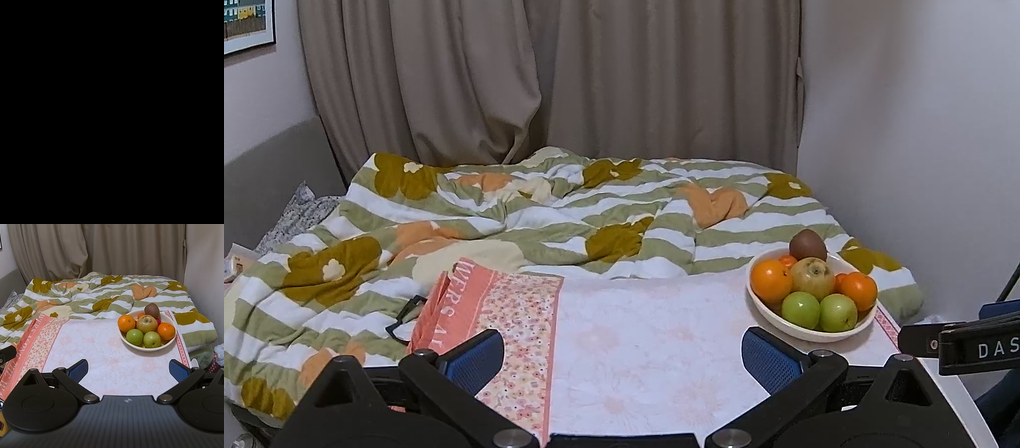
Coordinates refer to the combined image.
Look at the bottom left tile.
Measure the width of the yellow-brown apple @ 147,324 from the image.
69 millimeters
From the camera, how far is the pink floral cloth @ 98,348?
415 millimeters
